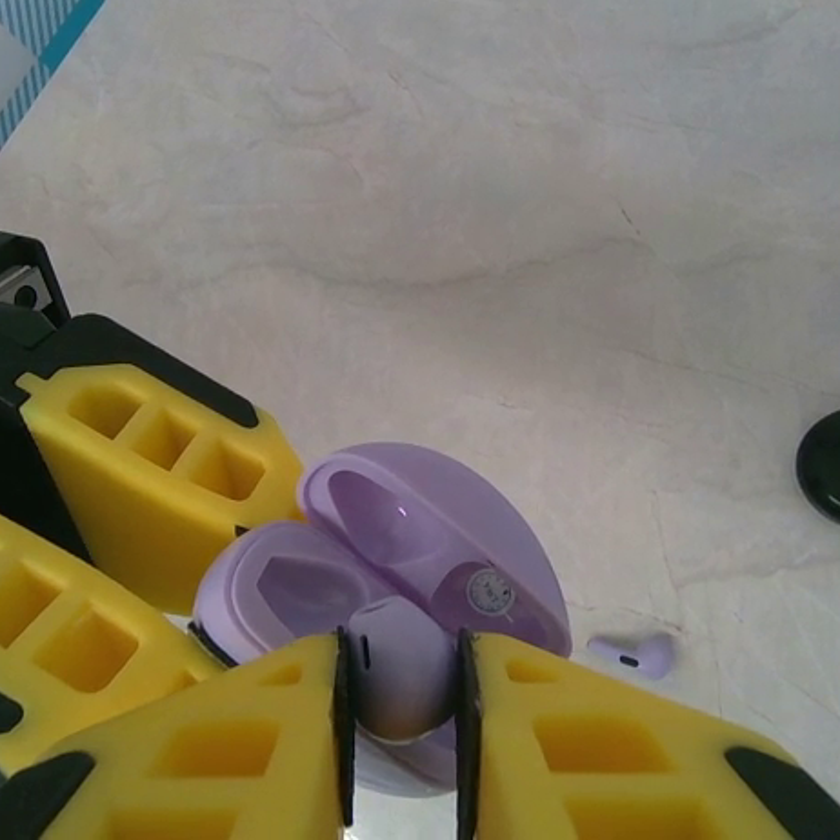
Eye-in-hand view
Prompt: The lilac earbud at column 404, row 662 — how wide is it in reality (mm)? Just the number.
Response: 12

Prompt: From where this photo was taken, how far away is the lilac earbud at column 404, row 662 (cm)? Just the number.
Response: 8.3

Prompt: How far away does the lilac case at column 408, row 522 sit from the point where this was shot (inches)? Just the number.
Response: 4.1

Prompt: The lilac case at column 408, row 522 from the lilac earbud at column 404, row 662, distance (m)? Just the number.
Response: 0.024

